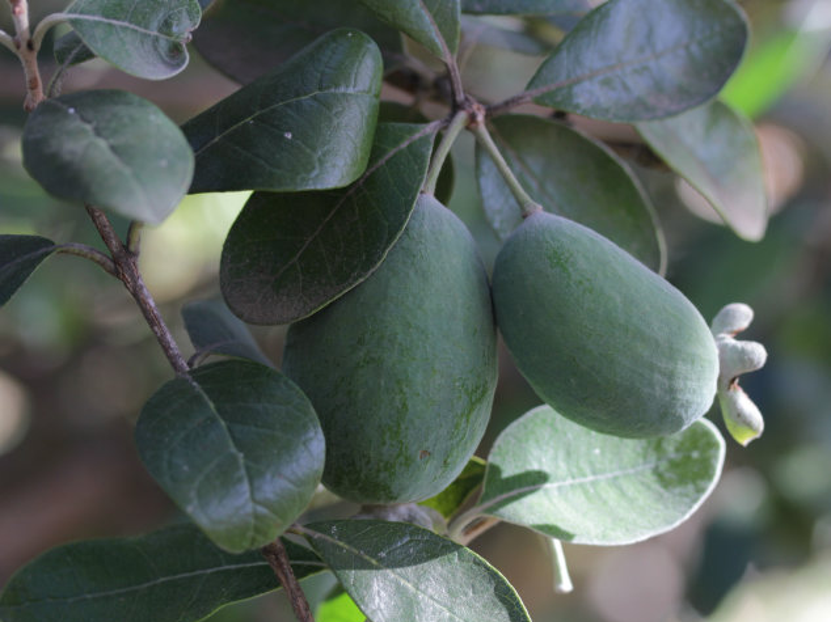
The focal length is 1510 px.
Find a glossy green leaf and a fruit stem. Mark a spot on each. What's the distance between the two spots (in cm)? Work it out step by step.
Glossy green leaf: at (597, 479), depth ≈ 32.0 cm
Fruit stem: at (505, 169), depth ≈ 29.8 cm
Difference across the image ≈ 6.6 cm
Depth difference = 32.0 − 29.8 = 2.2 cm
Distance = √(difference across the image² + depth difference²) = √(6.6² + 2.2²) = 7.0 cm
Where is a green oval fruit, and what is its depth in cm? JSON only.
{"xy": [404, 364], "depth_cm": 26.8}
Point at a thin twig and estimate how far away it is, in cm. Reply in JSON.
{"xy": [138, 288], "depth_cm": 27.3}
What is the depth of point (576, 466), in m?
0.321
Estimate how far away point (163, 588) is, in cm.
29.1
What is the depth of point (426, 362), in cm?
27.0
